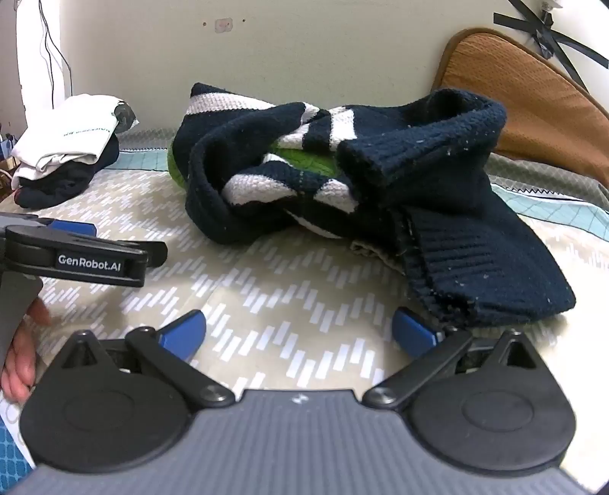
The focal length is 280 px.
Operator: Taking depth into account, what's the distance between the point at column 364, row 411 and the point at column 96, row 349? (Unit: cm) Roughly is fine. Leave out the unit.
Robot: 8
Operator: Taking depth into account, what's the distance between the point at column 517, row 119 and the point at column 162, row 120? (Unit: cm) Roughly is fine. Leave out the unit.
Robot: 58
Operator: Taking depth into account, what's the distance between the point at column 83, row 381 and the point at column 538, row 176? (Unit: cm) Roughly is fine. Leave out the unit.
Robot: 47
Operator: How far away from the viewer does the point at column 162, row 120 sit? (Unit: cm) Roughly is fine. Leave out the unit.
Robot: 43
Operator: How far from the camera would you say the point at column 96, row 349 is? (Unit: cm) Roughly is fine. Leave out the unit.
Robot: 6
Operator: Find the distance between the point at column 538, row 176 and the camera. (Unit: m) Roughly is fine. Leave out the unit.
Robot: 0.28
